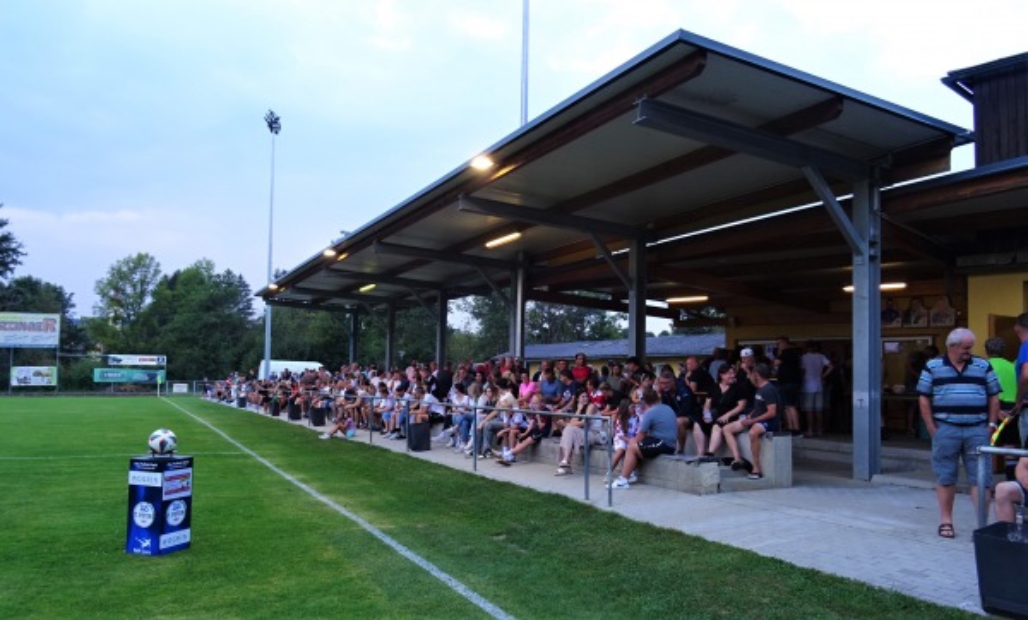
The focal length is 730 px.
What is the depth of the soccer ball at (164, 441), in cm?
628.1
